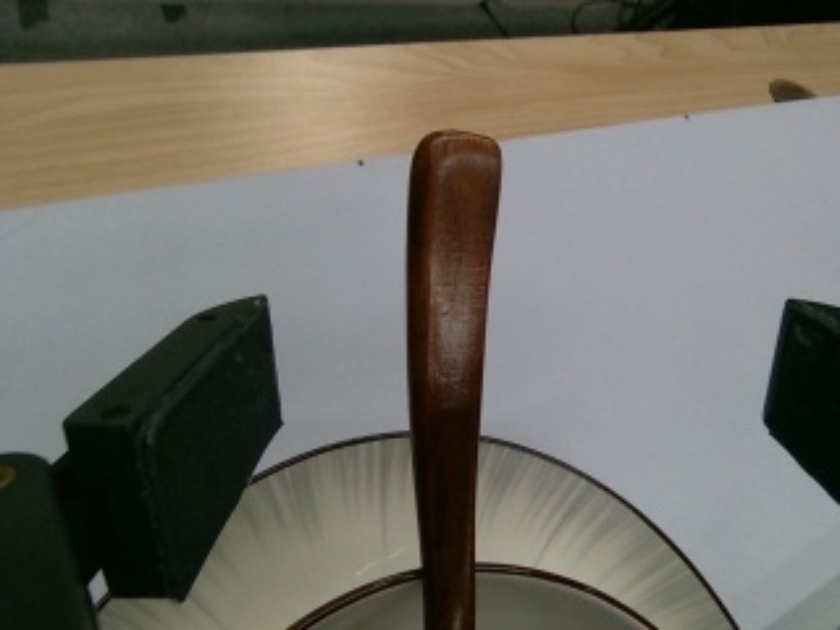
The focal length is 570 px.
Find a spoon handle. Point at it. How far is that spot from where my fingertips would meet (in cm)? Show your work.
Where the fingertips would meet: at (515, 325), depth ≈ 11.2 cm
Spoon handle: at (455, 166), depth ≈ 9.5 cm
Ahead = object depth − fingertip depth = 9.5 − 11.2 = -1.7 cm
Right of the fingertips ≈ -1.1 cm
Down from the fingertips ≈ -2.7 cm
Straight-line distance = √(ahead² + right² + down²) = √((-1.7)² + (-1.1)² + (-2.7)²) = 3.4 cm
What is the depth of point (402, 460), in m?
0.16
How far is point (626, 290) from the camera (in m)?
0.25
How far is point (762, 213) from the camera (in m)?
0.30
